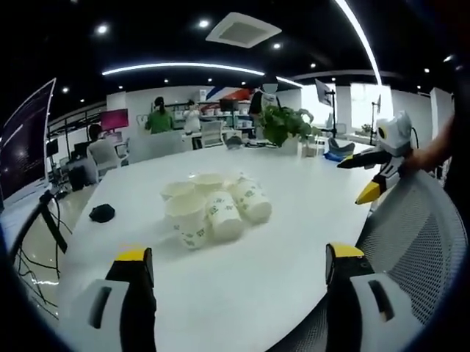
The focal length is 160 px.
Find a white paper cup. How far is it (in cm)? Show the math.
Position in the image: (221, 208)
Edges: (209, 219), (238, 212)
Apparent span = sqrt((238 - 209)**2 + (219 - 212)**2) = 30 px
Real span ~ 5.2 cm
Depth = focal length * real span / apparent span = 160 * 5.2 / 30 = 27.7 cm
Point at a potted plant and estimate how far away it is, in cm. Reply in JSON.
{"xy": [283, 124], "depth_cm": 79.9}
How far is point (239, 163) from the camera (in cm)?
76.3
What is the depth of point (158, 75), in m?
3.579
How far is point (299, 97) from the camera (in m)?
5.383
